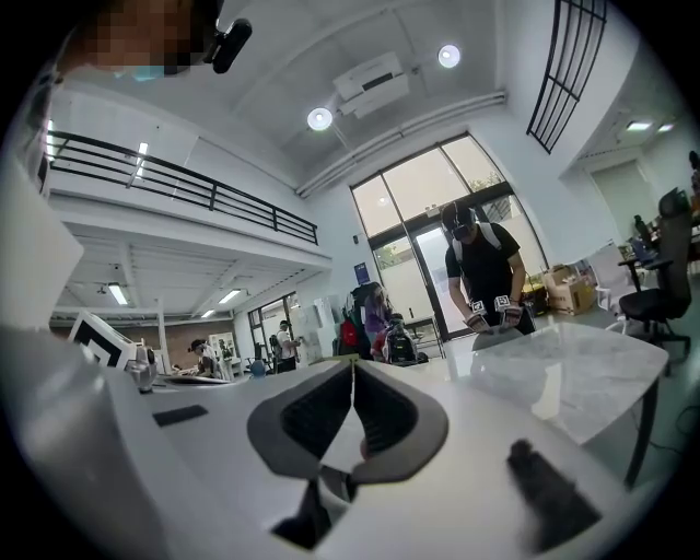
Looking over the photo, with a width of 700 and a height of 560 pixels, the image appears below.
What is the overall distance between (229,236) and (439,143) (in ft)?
16.877

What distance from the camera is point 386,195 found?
3.925 meters

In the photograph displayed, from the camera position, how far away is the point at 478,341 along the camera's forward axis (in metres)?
0.782

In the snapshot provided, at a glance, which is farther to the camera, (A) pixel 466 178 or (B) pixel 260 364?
(B) pixel 260 364

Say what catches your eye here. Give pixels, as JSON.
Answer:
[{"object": "table", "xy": [569, 377]}]

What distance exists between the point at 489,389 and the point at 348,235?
13.146 ft

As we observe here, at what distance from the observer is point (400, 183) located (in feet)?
12.373

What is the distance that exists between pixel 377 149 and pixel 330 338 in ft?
15.539

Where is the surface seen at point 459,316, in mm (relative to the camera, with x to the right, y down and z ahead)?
(2188, 750, 3039)

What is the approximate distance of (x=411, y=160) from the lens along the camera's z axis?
144.30 inches

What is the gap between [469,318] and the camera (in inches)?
33.22

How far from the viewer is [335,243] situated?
4208mm

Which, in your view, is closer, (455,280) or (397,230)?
(455,280)

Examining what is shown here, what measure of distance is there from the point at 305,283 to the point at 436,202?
3940mm

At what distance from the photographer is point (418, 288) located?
136.55 inches

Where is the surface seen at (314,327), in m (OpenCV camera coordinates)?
(-0.951, 1.138, 3.837)

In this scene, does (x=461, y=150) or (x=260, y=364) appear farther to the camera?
(x=260, y=364)

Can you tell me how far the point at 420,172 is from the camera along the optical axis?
3.548 m
